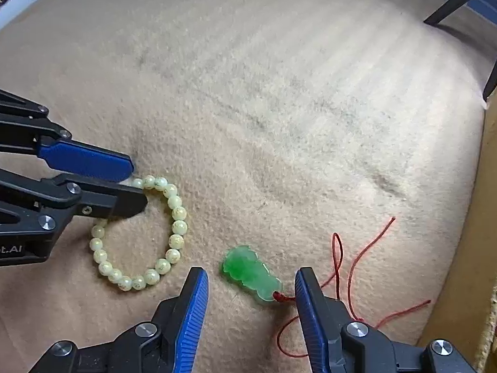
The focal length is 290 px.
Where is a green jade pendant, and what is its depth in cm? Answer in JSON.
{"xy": [251, 280], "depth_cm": 13.2}
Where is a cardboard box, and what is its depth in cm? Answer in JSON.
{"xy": [492, 217], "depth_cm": 9.7}
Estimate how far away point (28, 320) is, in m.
0.124
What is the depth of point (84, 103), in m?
0.188
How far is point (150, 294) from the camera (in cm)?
13.2
